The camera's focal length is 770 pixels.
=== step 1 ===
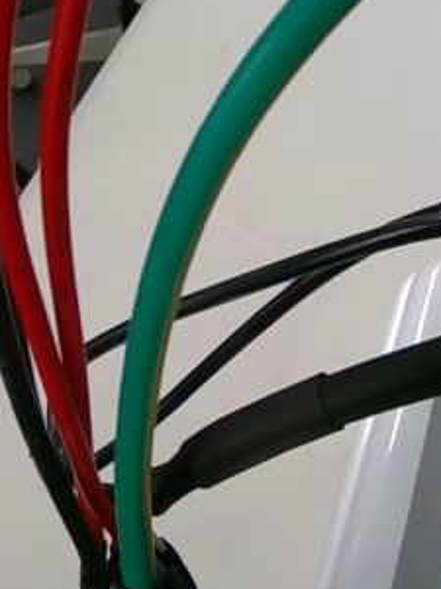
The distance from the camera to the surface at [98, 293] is 42.1 cm.
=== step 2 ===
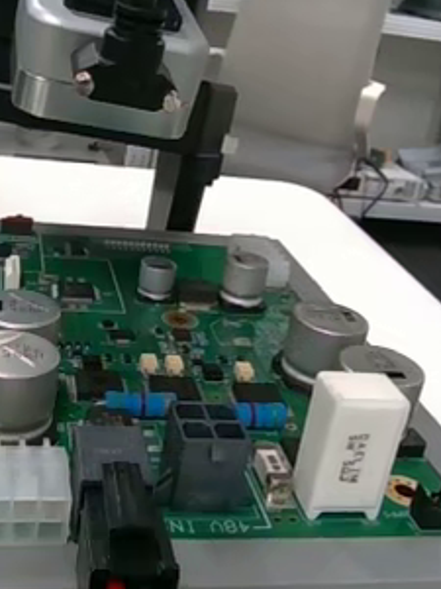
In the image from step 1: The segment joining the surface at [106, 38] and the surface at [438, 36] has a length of 120.9 cm.
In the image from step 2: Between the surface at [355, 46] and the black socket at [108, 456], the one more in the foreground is the black socket at [108, 456].
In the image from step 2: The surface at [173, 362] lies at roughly 18.1 cm from the camera.
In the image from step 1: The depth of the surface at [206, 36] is 54.8 cm.
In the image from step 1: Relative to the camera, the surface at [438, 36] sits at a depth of 51.0 cm.
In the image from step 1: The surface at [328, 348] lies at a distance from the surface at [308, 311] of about 2.3 cm.
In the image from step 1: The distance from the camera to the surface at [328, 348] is 38.4 cm.
